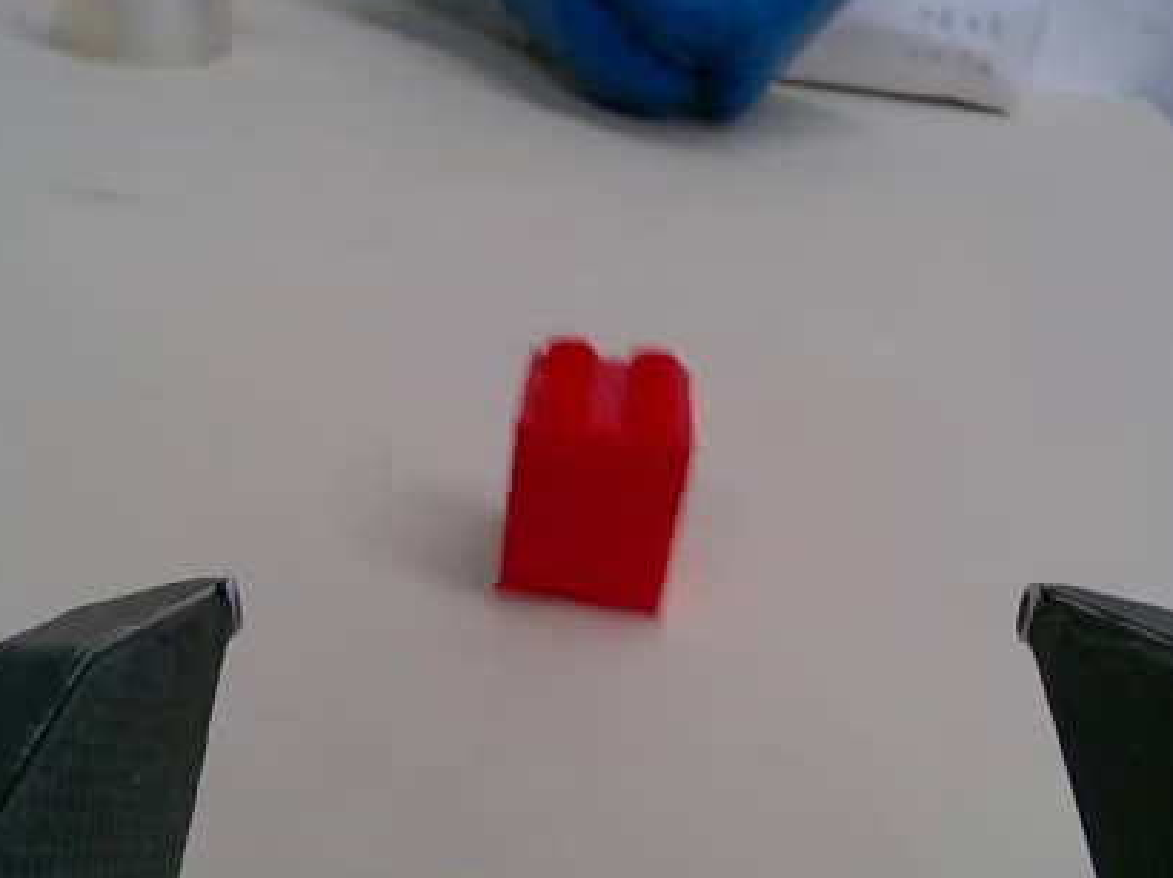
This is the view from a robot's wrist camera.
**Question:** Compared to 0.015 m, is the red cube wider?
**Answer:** Yes

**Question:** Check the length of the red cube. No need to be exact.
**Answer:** Approx. 0.05 m

